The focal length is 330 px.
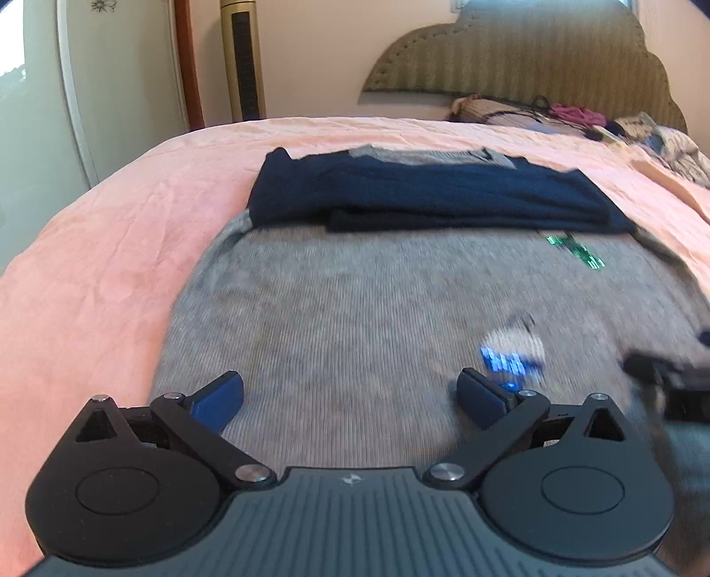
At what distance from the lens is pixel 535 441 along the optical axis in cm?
7.9

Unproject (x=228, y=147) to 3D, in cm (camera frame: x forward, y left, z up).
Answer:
(46.4, 19.1, 23.3)

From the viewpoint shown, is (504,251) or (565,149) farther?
(565,149)

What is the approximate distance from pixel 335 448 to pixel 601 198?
368mm

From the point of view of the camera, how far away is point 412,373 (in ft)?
0.477

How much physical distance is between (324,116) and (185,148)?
0.942 meters

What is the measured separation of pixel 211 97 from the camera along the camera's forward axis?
3.905ft

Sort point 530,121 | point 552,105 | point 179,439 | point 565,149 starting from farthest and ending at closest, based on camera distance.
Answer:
point 552,105, point 530,121, point 565,149, point 179,439

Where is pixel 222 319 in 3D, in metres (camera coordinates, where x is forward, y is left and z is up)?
(0.172, 0.069, -0.013)

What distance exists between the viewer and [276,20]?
3.205ft

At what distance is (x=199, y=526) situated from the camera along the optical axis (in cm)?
4.3

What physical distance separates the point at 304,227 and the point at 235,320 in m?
0.100

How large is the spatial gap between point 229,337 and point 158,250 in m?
0.132

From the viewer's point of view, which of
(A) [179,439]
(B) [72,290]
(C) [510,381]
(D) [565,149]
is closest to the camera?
(A) [179,439]

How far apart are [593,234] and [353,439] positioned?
0.920ft

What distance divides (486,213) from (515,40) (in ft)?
4.507

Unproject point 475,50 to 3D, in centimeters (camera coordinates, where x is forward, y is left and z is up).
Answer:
(102.6, -52.2, 101.2)

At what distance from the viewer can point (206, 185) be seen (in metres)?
0.338

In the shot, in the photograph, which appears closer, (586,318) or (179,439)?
(179,439)

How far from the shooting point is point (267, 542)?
0.137 ft

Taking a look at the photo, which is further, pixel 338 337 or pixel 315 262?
pixel 315 262

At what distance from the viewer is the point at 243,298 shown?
18.5cm

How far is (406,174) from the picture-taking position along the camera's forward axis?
0.945ft
